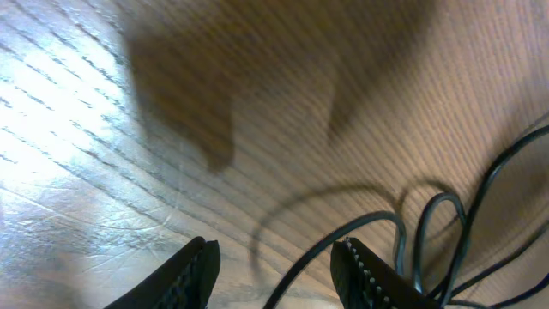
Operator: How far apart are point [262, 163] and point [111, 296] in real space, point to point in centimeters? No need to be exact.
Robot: 9 centimeters.
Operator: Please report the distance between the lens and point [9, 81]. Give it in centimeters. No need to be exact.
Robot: 8 centimeters.
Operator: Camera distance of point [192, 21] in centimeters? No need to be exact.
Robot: 9 centimeters.
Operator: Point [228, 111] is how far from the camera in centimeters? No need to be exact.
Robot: 10 centimeters.
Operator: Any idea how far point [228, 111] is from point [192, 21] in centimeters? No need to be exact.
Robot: 3 centimeters.
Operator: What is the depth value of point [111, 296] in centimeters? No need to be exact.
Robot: 13 centimeters.
